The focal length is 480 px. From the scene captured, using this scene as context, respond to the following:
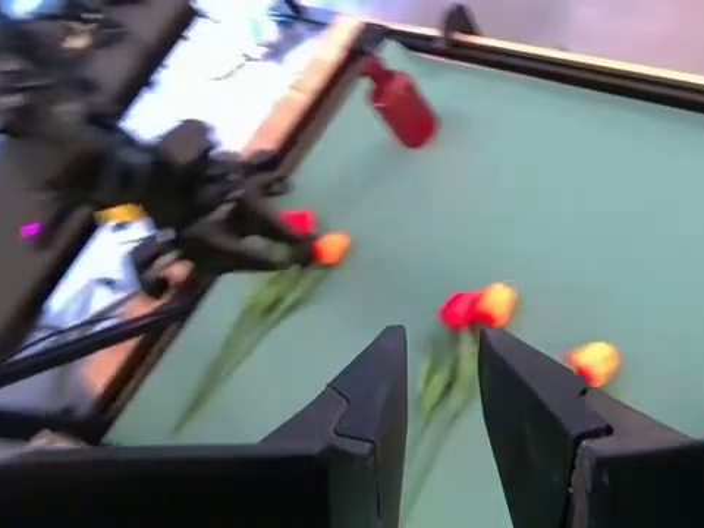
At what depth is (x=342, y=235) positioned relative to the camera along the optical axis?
0.65 meters

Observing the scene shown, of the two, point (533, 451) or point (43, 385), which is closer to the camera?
point (533, 451)

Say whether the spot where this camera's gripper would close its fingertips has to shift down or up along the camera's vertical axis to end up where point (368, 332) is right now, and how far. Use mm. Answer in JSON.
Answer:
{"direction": "down", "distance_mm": 61}

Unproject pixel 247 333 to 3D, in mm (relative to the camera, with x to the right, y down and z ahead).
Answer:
(-140, 95, 667)

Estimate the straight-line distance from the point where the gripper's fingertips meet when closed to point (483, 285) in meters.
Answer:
0.41

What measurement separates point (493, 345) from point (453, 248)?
461mm

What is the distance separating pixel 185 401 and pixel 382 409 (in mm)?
675

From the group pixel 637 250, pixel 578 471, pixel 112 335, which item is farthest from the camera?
pixel 112 335

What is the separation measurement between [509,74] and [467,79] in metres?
0.06

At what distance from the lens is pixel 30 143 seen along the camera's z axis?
38.7cm

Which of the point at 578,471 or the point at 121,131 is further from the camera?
the point at 121,131

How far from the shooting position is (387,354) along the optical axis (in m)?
0.09

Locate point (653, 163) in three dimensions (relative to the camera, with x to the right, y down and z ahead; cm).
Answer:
(30.3, -10.1, 44.6)

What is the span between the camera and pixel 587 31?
1.61m

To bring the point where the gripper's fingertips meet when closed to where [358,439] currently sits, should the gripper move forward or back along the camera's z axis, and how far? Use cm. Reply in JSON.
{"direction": "back", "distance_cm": 4.9}

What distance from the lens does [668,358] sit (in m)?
0.38

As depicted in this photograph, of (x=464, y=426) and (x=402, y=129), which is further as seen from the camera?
(x=402, y=129)

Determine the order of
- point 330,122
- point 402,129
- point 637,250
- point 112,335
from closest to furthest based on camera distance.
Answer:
point 637,250 < point 402,129 < point 112,335 < point 330,122

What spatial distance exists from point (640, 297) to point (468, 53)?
411 mm

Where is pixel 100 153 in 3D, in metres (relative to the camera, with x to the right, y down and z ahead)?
(-0.199, -0.089, 0.404)

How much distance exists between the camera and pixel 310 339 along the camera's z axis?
1.992 feet

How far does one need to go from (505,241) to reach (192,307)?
0.47 meters

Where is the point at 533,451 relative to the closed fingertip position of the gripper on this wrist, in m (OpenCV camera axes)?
(0.005, 0.011, -0.036)

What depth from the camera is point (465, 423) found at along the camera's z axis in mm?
455

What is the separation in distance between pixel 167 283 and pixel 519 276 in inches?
13.27

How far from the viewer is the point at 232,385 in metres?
0.65

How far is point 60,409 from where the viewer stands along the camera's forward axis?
0.70m
